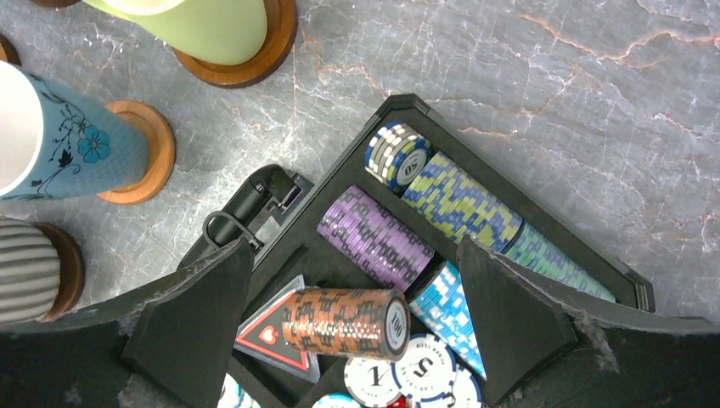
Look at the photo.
Report the distance the ribbed grey mug at (41, 258) lies ahead of the fingertips along the gripper's heading. [millimeters] Just the number.
67

Ignoring left-right and up-down, how far ahead of the fingers along the gripper's axis is the blue flower-print mug at (73, 150), in millimeters? Just the number.
85

Is the pale green mug at (213, 30) beyond where the jaws end up after a 60 millimetres advance along their pointing direction?
Yes.

Figure out whether the blue flower-print mug at (73, 150) lies left or right of the hand.
left

